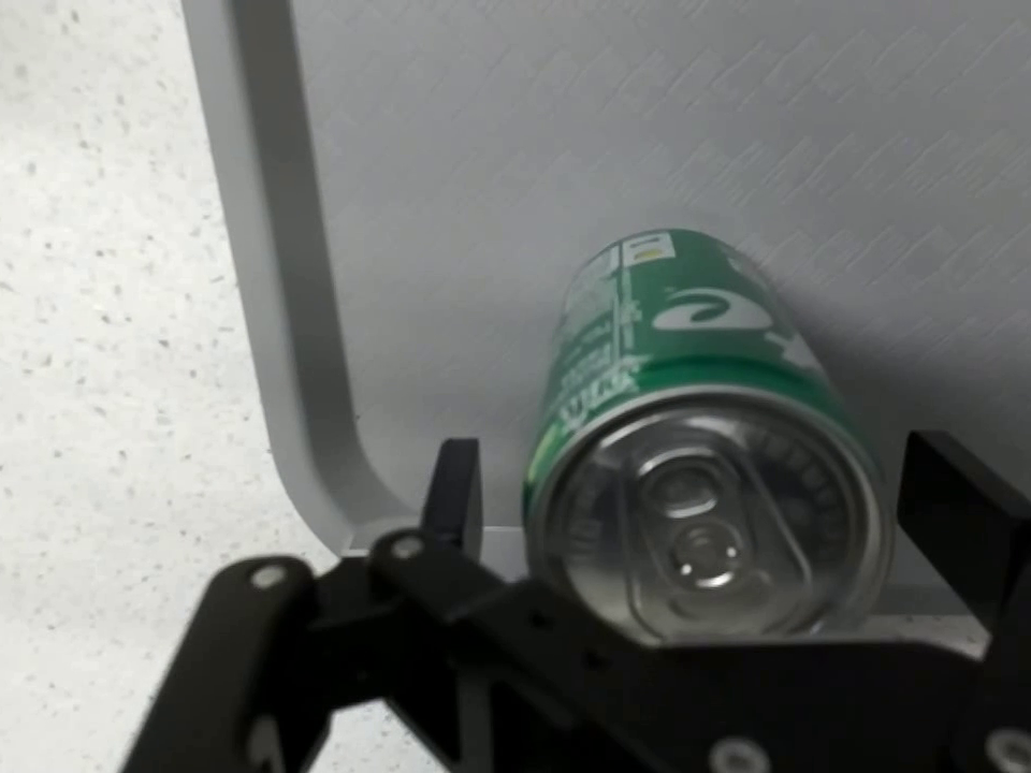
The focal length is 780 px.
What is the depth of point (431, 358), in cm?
22.2
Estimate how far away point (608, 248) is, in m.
0.203
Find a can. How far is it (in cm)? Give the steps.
Pixel: (711, 522)
Edge pixels: (537, 441), (855, 428)
Apparent span = √((855 - 537)² + (441 - 428)²) = 318 px
True span ≈ 4.6 cm
Distance = focal length × true span / apparent span = 780 × 4.6 / 318 = 11.3 cm
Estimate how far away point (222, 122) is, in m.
0.188
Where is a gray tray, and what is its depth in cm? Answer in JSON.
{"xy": [949, 154], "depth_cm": 19.1}
